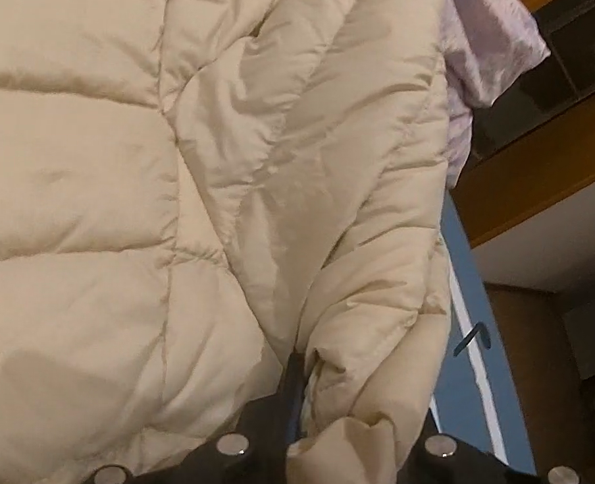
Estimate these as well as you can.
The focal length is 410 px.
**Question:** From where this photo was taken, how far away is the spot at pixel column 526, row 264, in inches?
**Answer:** 80.4 in.

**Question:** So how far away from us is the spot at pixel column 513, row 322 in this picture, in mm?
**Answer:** Maybe 2476 mm.

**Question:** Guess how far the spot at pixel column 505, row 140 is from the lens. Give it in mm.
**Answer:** Approximately 1456 mm.

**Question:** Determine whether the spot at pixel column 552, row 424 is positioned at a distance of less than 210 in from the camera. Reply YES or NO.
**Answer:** YES.

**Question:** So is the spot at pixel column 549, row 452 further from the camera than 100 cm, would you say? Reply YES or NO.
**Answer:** YES.

